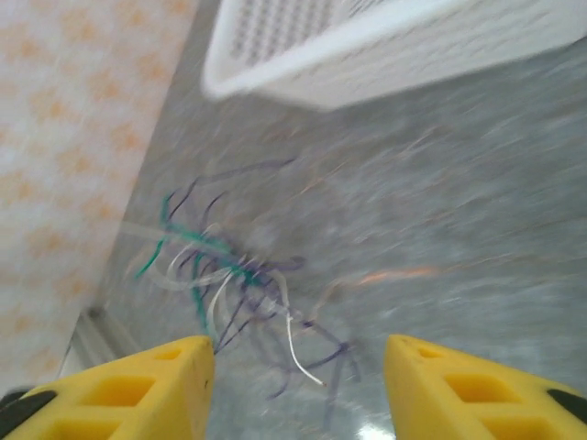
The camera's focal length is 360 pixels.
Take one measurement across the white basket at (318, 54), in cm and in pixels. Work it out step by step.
Real size ≈ 21.6 cm
Opposite edges: (207, 55), (529, 55)
Apparent size = 529 - 207 = 322 px
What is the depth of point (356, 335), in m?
0.240
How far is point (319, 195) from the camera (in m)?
0.301
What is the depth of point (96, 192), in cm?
64.1
